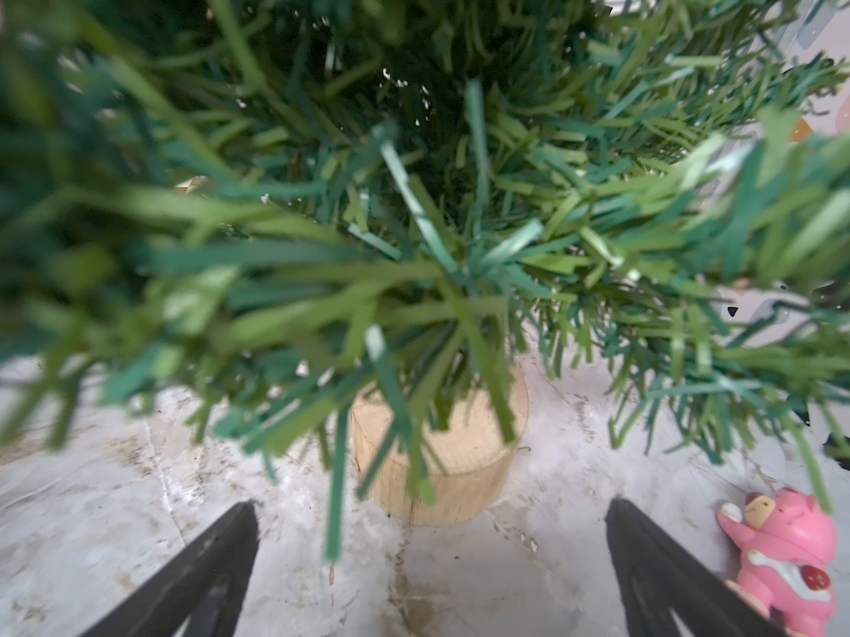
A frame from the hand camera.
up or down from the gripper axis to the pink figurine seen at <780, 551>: Down.
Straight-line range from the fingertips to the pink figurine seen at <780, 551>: 18.8 centimetres.
